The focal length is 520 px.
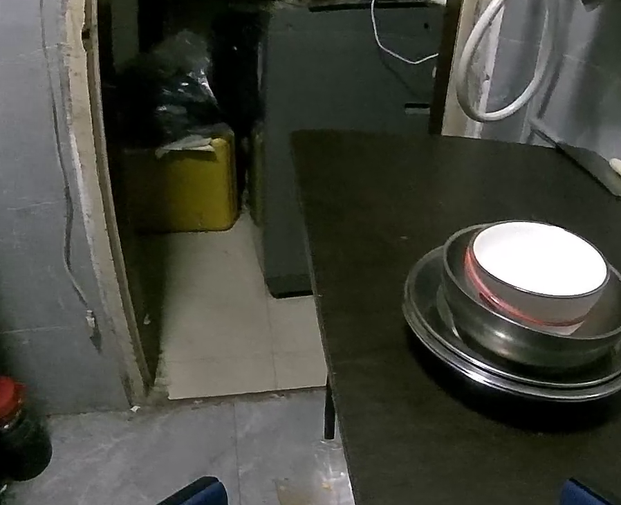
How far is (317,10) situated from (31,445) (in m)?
1.24

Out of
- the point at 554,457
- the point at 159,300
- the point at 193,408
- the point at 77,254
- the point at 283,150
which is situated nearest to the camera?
the point at 554,457

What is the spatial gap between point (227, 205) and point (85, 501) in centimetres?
119.7

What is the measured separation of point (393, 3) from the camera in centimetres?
124.6

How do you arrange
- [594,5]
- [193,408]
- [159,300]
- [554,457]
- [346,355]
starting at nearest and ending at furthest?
1. [554,457]
2. [346,355]
3. [594,5]
4. [193,408]
5. [159,300]

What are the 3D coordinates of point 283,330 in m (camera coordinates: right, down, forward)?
(-0.079, 0.226, 1.512)

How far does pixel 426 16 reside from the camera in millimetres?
1242

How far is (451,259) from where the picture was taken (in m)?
0.32

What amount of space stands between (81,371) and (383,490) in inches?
44.54

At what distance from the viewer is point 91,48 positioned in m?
0.86

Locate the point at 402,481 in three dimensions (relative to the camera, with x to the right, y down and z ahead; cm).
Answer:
(4.5, 11.6, 24.3)

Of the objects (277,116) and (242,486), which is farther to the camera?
(277,116)

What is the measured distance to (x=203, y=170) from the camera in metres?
1.85

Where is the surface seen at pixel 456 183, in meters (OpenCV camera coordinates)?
(0.164, -0.083, 0.578)

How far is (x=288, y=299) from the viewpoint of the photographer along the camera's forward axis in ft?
5.34

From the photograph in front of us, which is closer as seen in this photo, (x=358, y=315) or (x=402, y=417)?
(x=402, y=417)

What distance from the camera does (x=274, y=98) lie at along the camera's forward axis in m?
1.30

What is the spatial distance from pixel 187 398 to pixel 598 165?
109.1cm

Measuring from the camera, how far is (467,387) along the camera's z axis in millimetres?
301

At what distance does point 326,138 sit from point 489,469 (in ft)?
1.71

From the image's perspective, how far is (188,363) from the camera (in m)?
1.40

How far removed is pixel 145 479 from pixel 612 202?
3.592 ft
